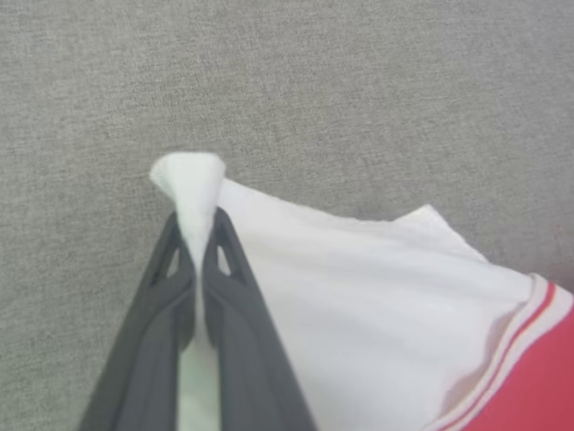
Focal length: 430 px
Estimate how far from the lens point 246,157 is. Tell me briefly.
Estimated at 7.8 in.
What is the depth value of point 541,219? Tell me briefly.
It's 9.4 in away.
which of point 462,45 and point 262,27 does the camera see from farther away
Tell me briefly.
The more distant is point 462,45.
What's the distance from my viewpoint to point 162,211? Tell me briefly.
Approximately 7.1 in.
